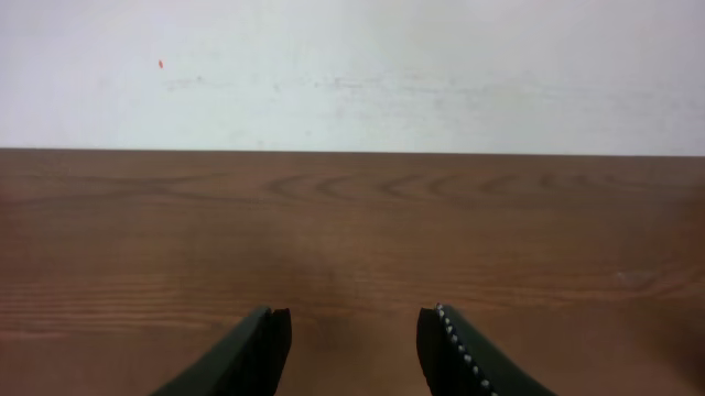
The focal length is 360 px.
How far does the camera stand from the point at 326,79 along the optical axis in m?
0.607

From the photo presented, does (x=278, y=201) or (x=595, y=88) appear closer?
(x=278, y=201)

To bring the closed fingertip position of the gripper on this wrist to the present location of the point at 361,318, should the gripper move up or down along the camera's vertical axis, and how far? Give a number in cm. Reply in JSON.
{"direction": "down", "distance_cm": 12.4}

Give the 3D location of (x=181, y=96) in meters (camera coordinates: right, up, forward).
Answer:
(-0.294, 0.172, 0.599)

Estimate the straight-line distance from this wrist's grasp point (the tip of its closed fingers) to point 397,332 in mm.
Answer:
396

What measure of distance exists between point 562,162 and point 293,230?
59.6cm

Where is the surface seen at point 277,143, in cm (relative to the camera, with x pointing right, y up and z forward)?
(-15.0, 10.5, 68.1)

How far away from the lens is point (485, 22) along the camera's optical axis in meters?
0.571

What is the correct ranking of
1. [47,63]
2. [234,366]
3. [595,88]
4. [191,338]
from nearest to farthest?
[234,366] < [191,338] < [47,63] < [595,88]

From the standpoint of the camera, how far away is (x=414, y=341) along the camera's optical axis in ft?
1.494

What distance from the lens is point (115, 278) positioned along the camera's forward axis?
0.472 meters

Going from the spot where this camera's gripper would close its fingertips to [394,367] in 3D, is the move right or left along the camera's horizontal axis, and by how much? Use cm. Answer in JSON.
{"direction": "right", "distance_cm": 4.8}

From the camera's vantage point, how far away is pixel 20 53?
0.528m

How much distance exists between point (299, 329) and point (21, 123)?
23.32 inches

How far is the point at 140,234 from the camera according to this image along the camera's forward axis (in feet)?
1.725

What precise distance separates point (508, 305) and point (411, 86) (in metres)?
0.391

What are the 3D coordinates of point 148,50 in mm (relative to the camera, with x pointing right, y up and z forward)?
(-319, 228, 544)

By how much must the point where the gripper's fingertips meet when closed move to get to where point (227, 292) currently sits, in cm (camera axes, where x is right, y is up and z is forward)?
(-17.0, -9.1, 38.1)

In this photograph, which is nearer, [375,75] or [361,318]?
[361,318]

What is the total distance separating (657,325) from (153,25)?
85.2 centimetres

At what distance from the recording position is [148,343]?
0.419 metres

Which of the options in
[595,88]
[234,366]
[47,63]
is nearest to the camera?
[234,366]

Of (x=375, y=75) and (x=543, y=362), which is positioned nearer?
(x=543, y=362)

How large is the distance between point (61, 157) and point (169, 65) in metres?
0.269

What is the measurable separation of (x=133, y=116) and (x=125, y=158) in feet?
0.267

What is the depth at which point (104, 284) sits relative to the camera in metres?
0.465

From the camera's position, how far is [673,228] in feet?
2.161
